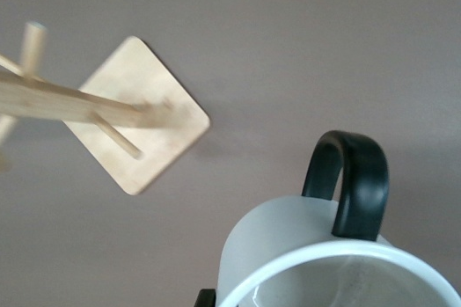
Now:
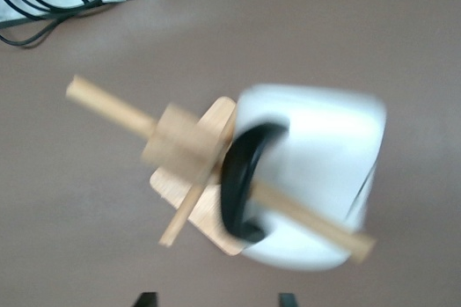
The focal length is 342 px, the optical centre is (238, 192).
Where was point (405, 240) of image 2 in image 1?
hidden
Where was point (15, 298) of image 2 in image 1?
out of view
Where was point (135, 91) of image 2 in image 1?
[53, 21]
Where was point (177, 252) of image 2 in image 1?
[83, 186]
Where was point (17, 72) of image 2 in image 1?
out of view
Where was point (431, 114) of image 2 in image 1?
[345, 79]
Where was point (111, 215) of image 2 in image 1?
[26, 142]
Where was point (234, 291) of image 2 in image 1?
[131, 229]
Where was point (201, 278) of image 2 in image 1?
[102, 213]
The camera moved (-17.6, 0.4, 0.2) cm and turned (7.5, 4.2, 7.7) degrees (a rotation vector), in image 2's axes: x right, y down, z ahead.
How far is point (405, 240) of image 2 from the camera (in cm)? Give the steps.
Same point in image 1: hidden, so can't triangulate
Estimated depth ≈ 47.1 cm
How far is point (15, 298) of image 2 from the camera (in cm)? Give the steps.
Same point in image 1: out of view, so can't triangulate
Estimated depth ≈ 48.9 cm
